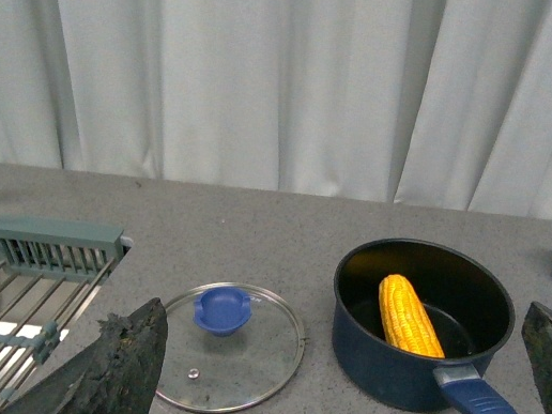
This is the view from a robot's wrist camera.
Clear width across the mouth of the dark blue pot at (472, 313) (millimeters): 164
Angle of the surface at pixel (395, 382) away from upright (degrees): 5
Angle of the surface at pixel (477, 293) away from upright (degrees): 8
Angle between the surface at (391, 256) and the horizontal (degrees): 83
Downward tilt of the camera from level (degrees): 30
